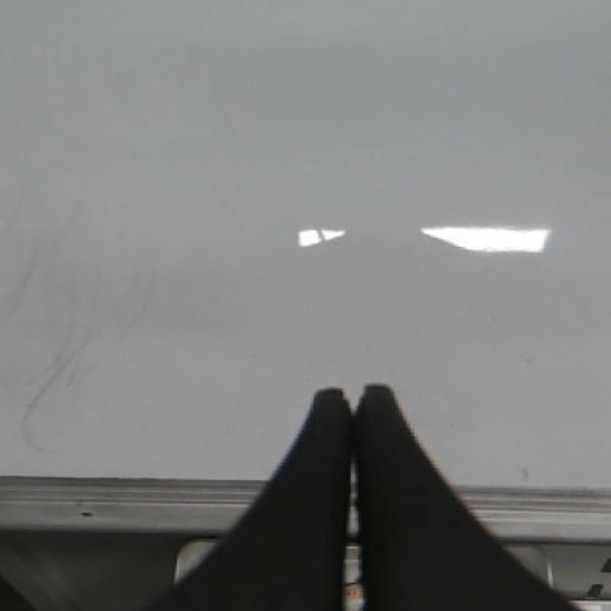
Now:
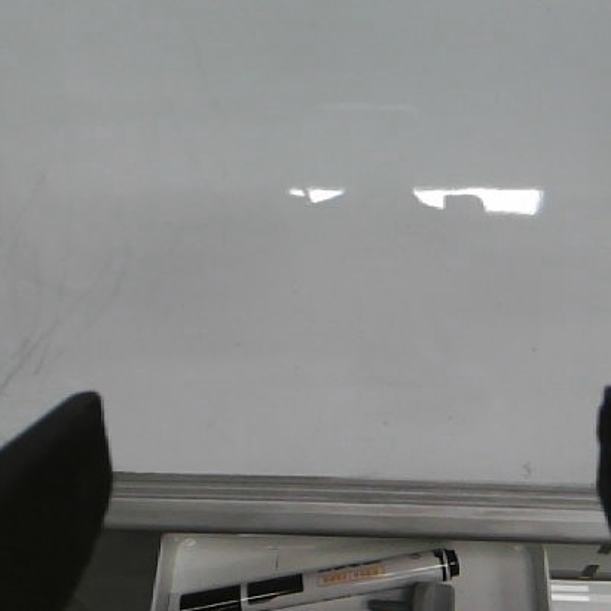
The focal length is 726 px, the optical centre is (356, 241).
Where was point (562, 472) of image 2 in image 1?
[558, 475]
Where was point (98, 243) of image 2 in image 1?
[127, 265]
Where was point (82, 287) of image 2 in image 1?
[112, 306]
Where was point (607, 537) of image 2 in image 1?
[602, 537]
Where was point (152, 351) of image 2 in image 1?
[175, 364]
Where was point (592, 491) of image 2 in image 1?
[586, 494]
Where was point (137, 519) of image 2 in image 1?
[160, 523]
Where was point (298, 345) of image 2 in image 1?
[309, 358]
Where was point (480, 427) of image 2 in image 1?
[480, 433]
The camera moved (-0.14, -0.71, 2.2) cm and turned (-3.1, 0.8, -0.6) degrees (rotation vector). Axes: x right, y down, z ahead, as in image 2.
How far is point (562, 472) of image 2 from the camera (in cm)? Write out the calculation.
Match in image 1: (558, 475)
Lens distortion: small
Without the rotation = (558, 475) rotated by (3.1, -0.8, 0.6) degrees = (542, 434)
Disparity in y = 434 - 472 = -38 px
Pixels from centre = 434 - 241 = 193 px
Depth = (focal length · move down - pixels from centre · move ahead) / disparity = (726 · (-0.71) - 193 · 2.2) / (-38) = (-515.46 - 424.6) / (-38) = -940.06 / (-38) = 24.7 cm
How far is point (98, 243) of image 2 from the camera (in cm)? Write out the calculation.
Match in image 1: (127, 265)
Lens distortion: small
Without the rotation = (127, 265) rotated by (3.1, -0.8, 0.6) degrees = (116, 223)
Disparity in y = 223 - 243 = -20 px
Pixels from centre = 223 - 241 = -18 px
Depth = (focal length · move down - pixels from centre · move ahead) / disparity = (726 · (-0.71) - (-18) · 2.2) / (-20) = (-515.46 - (-39.6)) / (-20) = -475.86 / (-20) = 23.8 cm
